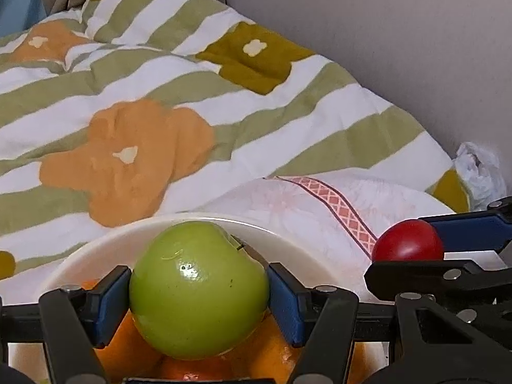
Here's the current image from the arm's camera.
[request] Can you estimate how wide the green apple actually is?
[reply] 5 cm
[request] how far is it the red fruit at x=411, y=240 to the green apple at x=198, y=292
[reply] 10 cm
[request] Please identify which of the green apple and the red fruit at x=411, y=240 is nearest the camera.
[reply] the green apple
